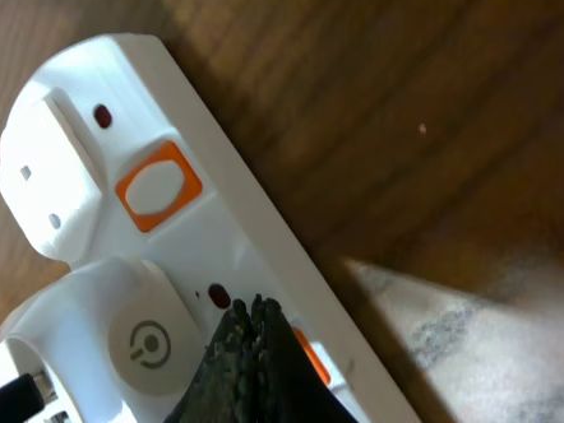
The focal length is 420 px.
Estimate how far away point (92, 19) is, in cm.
13.3
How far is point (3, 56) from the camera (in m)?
0.168
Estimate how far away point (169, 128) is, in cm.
10.1
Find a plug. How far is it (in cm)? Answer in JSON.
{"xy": [51, 189], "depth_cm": 12.0}
